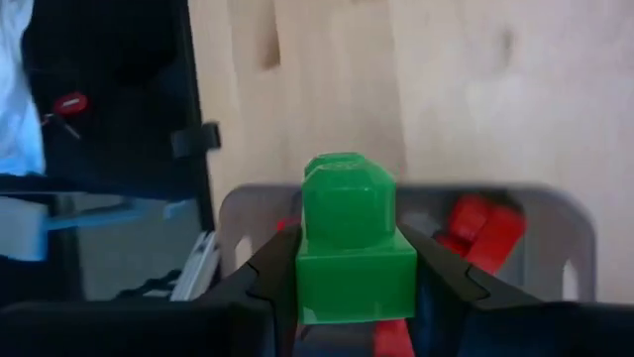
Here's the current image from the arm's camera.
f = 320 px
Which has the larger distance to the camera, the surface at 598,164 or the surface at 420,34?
The surface at 420,34.
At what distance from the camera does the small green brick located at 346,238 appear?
3.6 inches.
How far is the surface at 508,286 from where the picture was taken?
2.6 inches.
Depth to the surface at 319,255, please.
3.4 inches.
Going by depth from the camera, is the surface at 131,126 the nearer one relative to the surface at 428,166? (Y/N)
N.
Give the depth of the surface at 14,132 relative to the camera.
26.3 inches.
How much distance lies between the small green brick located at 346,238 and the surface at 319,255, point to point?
0.4 inches.
